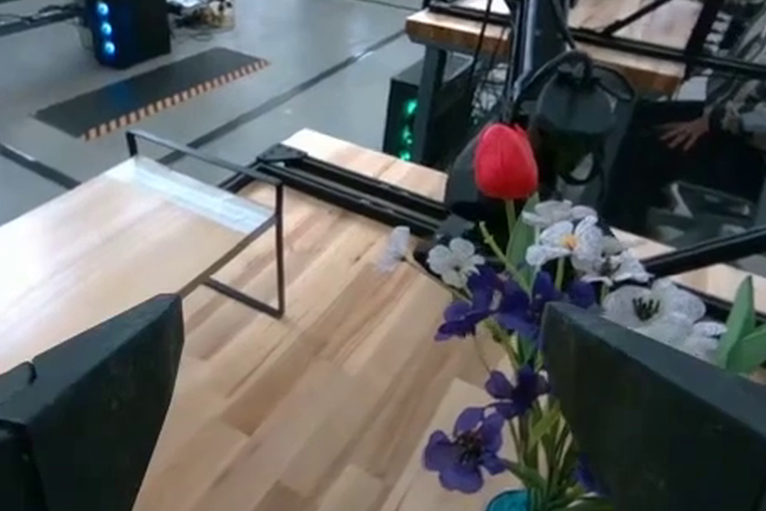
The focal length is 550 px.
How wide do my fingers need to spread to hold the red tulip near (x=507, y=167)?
3.5 centimetres.
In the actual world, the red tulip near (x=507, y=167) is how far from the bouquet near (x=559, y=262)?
8.1 centimetres.
